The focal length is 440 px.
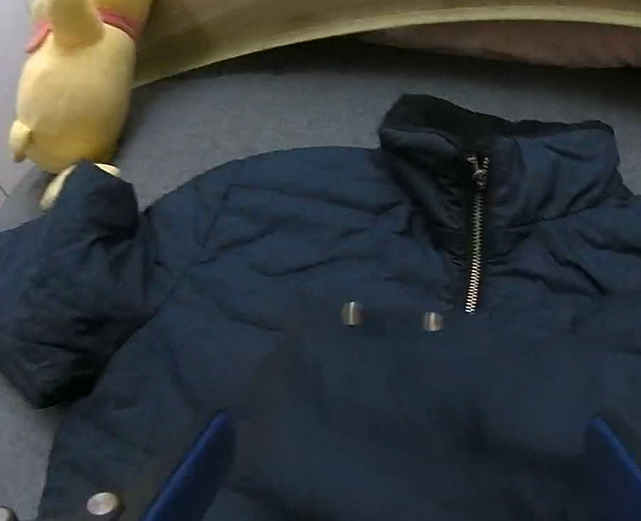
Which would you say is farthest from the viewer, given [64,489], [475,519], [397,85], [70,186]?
[397,85]

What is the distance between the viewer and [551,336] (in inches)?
7.06

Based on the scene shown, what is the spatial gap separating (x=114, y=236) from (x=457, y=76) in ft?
1.140

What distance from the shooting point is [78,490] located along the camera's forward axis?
197mm

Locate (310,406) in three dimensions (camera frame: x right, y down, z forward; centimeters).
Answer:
(-0.6, 6.9, 19.5)

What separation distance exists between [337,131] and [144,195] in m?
0.184

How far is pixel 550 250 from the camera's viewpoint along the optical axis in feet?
0.711

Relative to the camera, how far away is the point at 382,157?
289 mm

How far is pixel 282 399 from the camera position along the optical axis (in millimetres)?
202

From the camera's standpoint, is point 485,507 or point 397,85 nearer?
point 485,507

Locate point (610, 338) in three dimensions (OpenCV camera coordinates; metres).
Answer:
(0.137, 0.037, 0.169)

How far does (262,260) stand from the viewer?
0.857 feet

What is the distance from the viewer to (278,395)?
204mm

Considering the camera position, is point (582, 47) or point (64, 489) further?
point (582, 47)

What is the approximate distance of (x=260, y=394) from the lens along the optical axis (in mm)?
208

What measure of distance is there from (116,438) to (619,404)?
26.3 centimetres

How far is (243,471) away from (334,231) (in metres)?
0.148

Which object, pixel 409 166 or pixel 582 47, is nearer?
pixel 409 166

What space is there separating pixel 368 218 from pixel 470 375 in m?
0.120

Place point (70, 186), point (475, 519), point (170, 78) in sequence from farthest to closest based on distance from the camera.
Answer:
point (170, 78), point (70, 186), point (475, 519)

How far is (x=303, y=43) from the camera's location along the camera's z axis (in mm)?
513

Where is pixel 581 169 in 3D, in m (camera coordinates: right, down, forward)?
(0.165, -0.061, 0.236)

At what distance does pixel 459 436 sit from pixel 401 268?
10.0 cm
